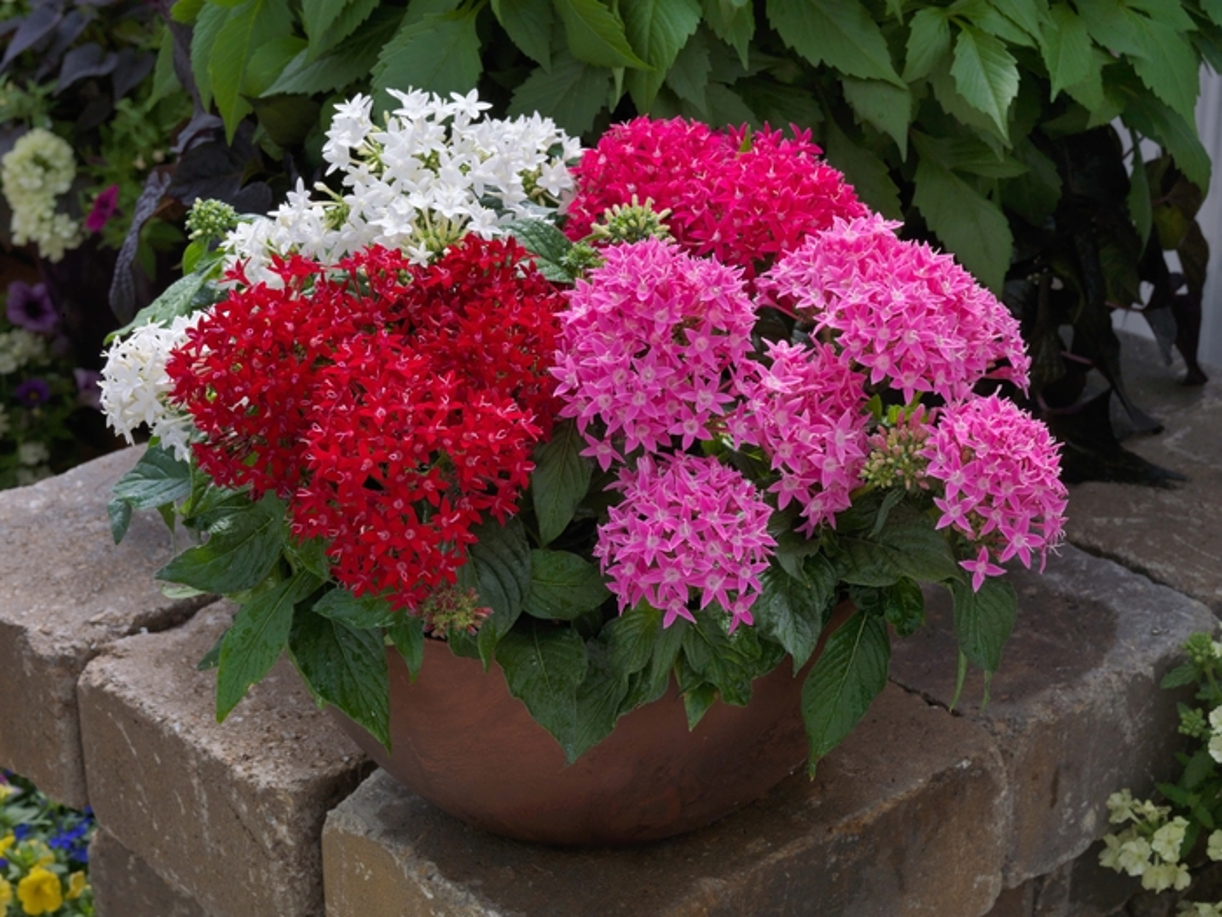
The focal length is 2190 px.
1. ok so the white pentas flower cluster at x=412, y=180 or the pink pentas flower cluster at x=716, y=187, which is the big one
the white pentas flower cluster
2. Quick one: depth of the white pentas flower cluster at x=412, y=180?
4.5 feet
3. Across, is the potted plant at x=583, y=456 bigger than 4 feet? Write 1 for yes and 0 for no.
0
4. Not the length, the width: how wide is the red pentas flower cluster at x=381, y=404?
0.7 feet
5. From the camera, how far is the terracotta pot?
4.6 feet
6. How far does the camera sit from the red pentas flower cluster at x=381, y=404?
4.0 feet
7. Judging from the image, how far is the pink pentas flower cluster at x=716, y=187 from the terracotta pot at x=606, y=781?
1.3 feet
